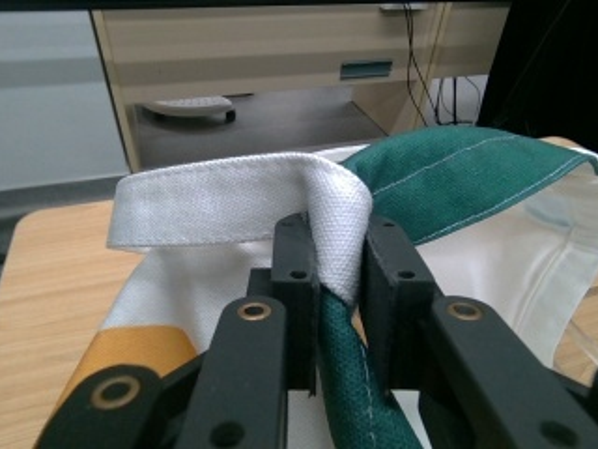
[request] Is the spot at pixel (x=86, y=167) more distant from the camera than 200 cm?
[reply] nope
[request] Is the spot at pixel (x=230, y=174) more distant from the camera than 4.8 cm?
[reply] yep
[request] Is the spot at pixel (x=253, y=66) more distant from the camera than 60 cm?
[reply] yep
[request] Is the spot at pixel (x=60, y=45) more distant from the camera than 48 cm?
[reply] yep
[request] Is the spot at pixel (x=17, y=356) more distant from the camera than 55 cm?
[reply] nope
